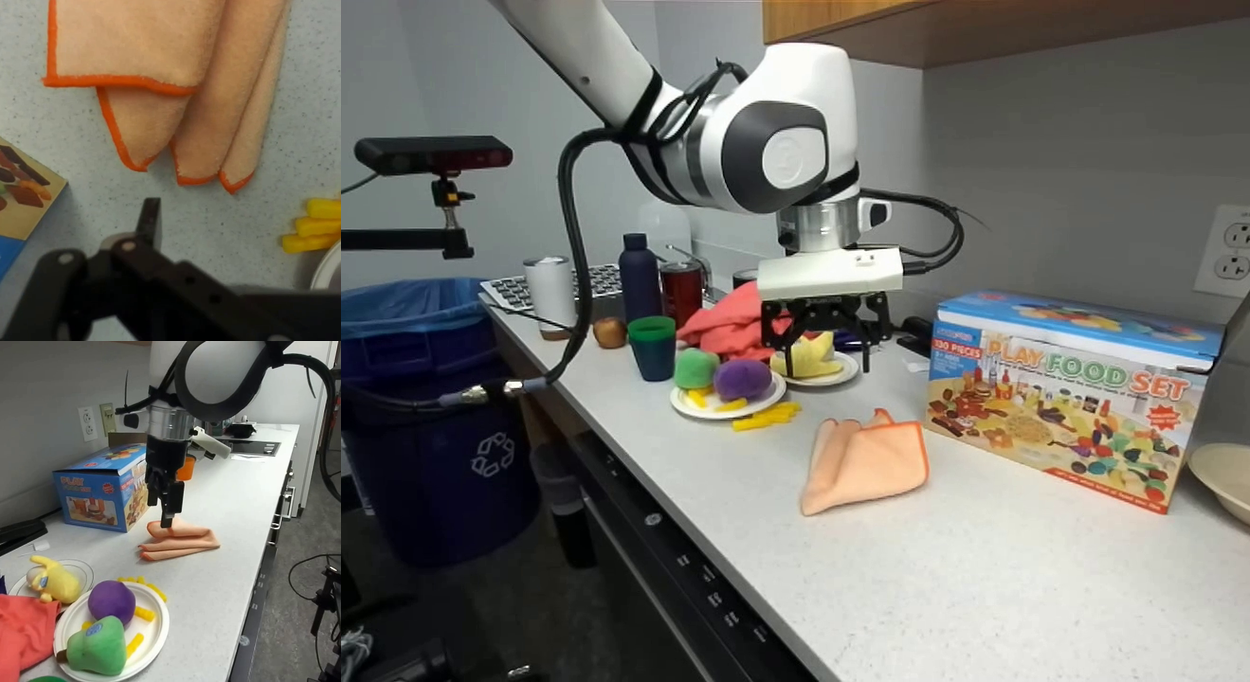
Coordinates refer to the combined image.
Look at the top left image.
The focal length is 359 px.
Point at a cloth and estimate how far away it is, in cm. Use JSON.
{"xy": [136, 33], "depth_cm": 18.7}
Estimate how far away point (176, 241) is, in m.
0.303
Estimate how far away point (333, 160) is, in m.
0.255
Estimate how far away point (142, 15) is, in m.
0.186
